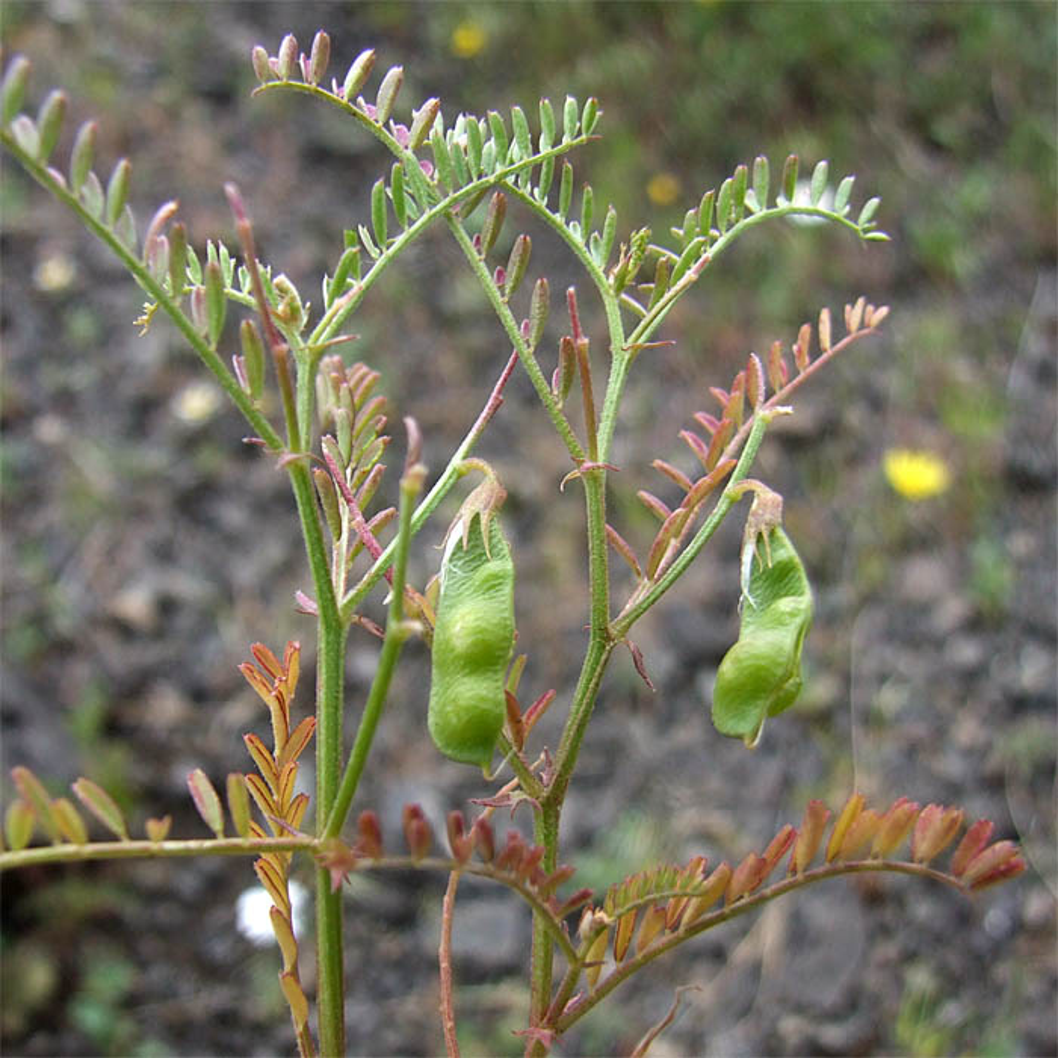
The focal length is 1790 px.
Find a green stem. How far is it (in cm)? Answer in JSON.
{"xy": [383, 662], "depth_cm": 12.0}
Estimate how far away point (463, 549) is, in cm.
13.6
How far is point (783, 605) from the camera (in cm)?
14.0
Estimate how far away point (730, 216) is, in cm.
15.4
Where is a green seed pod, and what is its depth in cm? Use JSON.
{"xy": [473, 643], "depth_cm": 13.0}
